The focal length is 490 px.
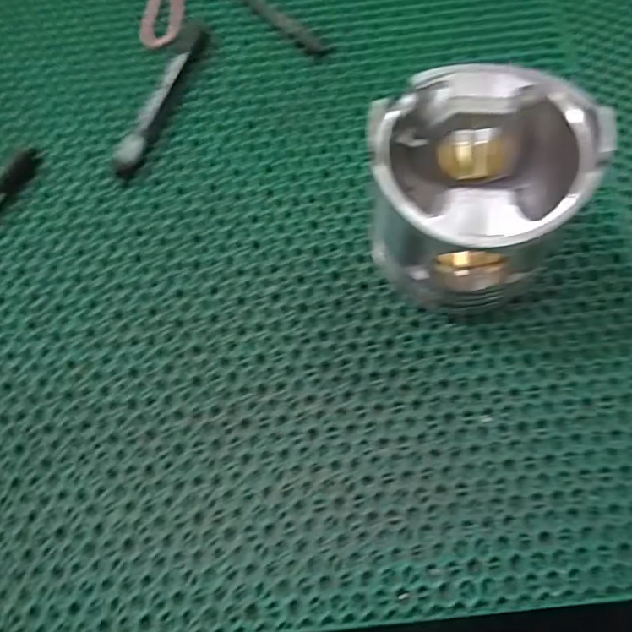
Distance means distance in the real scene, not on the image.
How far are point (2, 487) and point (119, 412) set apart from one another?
80 millimetres

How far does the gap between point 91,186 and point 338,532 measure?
29.9 cm

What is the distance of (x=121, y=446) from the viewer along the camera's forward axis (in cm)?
30.2

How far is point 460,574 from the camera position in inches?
10.01

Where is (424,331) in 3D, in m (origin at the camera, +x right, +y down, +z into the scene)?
(0.070, 0.011, 0.309)

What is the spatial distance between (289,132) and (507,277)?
0.663 ft

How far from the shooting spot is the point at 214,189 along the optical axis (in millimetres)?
367

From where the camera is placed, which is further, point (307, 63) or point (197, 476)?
point (307, 63)

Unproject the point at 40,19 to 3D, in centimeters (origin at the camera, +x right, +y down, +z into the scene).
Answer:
(-22.5, -24.1, 44.5)

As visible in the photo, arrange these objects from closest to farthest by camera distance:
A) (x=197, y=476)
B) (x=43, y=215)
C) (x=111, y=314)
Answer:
(x=197, y=476), (x=111, y=314), (x=43, y=215)

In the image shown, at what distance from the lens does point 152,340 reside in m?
0.326

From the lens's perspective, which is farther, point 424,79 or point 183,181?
point 183,181

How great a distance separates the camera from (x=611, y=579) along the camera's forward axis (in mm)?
244

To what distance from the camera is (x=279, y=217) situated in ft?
1.155

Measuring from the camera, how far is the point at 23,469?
30.2 centimetres

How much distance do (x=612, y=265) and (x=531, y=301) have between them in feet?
0.198

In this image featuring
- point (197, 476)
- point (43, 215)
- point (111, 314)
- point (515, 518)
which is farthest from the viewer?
point (43, 215)

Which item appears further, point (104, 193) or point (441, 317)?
point (104, 193)

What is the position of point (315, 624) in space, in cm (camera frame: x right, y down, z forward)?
(0.0, 16.8, 25.2)

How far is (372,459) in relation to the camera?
28.3cm

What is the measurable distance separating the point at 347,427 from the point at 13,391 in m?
0.214

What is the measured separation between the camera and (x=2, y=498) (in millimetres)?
297

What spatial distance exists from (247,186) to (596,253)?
0.243 meters
